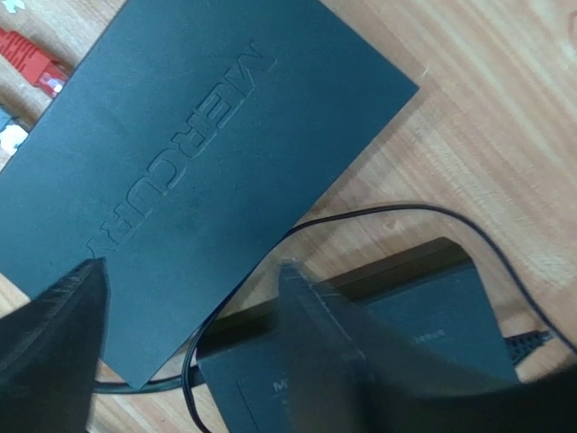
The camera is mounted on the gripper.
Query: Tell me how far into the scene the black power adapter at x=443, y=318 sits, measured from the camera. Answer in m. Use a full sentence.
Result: The black power adapter at x=443, y=318 appears at a camera distance of 0.202 m.
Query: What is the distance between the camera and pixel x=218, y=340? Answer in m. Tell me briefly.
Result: In camera coordinates, pixel x=218, y=340 has a depth of 0.214 m.
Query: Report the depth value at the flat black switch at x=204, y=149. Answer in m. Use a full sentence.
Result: The camera sees the flat black switch at x=204, y=149 at a depth of 0.201 m.
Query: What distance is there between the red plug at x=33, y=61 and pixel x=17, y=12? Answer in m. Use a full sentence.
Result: The real-world distance between the red plug at x=33, y=61 and pixel x=17, y=12 is approximately 0.030 m.
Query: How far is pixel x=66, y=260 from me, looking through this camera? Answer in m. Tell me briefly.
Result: The picture puts pixel x=66, y=260 at a depth of 0.208 m.
